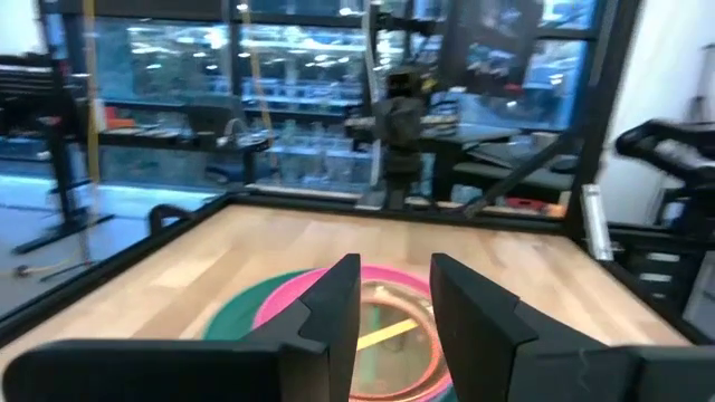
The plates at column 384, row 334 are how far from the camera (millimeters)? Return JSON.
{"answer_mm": 339}

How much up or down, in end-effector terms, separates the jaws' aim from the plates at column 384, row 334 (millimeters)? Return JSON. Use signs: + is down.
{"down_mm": 175}

